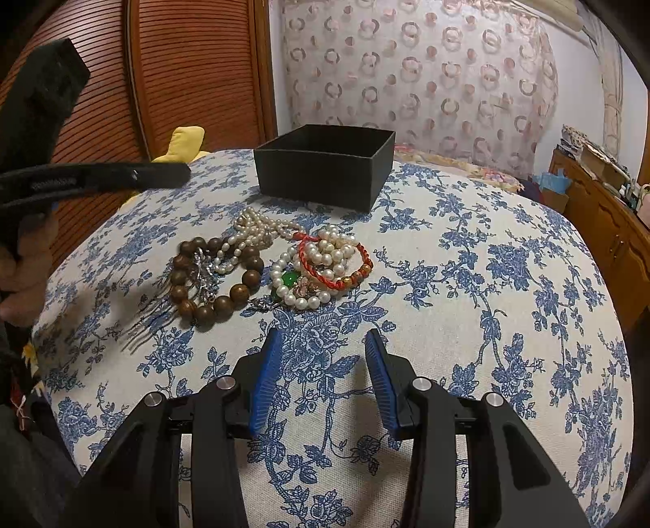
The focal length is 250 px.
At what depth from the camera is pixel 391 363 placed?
0.09m

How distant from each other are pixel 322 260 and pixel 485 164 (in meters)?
2.14

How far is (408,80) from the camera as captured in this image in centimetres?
143.0

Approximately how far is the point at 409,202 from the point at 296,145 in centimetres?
16.8

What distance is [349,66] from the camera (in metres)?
1.51

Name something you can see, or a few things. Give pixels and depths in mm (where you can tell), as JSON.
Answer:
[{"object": "green stone", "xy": [289, 280], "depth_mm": 170}, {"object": "red cord bracelet", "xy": [337, 264]}, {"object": "slatted wooden door", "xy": [183, 73]}, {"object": "open black box", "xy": [325, 167], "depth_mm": 219}, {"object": "brown wooden bead bracelet", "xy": [211, 280]}]

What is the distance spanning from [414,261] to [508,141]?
6.830ft

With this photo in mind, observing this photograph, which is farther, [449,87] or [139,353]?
[449,87]

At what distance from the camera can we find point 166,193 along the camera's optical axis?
0.32 m

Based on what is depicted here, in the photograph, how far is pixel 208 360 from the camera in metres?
0.13

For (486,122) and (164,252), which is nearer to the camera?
(164,252)

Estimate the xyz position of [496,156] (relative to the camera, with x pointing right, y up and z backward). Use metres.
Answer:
(1.384, 0.947, -1.491)

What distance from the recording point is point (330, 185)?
231mm

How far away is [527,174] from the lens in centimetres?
140.9

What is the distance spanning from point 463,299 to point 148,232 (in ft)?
1.07

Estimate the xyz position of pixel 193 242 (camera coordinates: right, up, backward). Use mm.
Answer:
(-107, 26, -186)

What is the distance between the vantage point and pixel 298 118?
6.605 feet

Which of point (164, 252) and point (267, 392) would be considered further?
point (164, 252)
